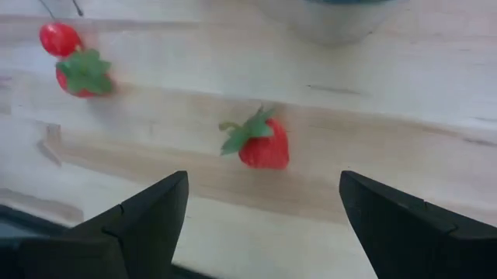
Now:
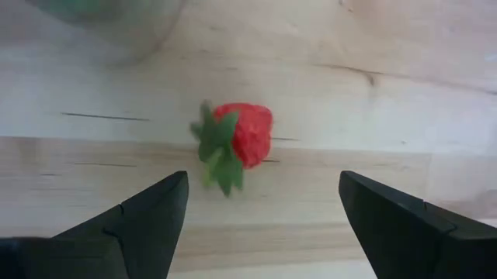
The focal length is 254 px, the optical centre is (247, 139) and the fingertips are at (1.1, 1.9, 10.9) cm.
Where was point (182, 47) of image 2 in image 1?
[412, 30]
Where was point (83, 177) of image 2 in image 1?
[311, 136]
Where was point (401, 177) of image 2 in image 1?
out of view
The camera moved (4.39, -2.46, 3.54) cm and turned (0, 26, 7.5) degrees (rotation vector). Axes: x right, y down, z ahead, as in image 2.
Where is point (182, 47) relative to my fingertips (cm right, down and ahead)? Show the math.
In image 1: (412, 30)
Lens distortion: small
Corrected for the turn = (412, 30) rotated by (0, -26, -7.5) degrees = (266, 35)
Shift in x = 266 − 182 = 84 px
Pixels from centre = 266 − 247 = 19 px
Depth = (focal length × move right − pixels from centre × move ahead) ÷ shift = (254 × 4.39 − 19 × 3.54) ÷ 84 = (1115.06 − 67.26) ÷ 84 = 1047.8 ÷ 84 = 12.5 cm
Right of the camera = (x − centre x) × depth ÷ focal length = (182 − 247) × 12.5 ÷ 254 = -3.2 cm
Down from the camera = (y − centre y) × depth ÷ focal length = (47 − 139) × 12.5 ÷ 254 = -4.5 cm
From the fingertips = (right, down, depth) − fingertips = (-3.2, -4.5, 12.5) − (1.1, 1.9, 10.9) = (-4.3, -6.4, 1.6) cm
Between the fingers? no
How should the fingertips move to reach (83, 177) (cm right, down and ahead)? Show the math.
In image 1: (311, 136)
Lens distortion: small
Corrected for the turn = (311, 136) rotated by (0, -26, -7.5) degrees = (193, 135)
Shift in x = 193 − 83 = 110 px
Pixels from centre = 193 − 247 = -54 px
Depth = (focal length × move right − pixels from centre × move ahead) ÷ shift = (254 × 4.39 − (-54) × 3.54) ÷ 110 = (1115.06 − (-191.16)) ÷ 110 = 1306.22 ÷ 110 = 11.9 cm
Right of the camera = (x − centre x) × depth ÷ focal length = (83 − 247) × 11.9 ÷ 254 = -7.7 cm
Down from the camera = (y − centre y) × depth ÷ focal length = (177 − 139) × 11.9 ÷ 254 = 1.8 cm
From the fingertips = (right, down, depth) − fingertips = (-7.7, 1.8, 11.9) − (1.1, 1.9, 10.9) = (-8.8, -0.1, 1.0) cm
Between the fingers? no
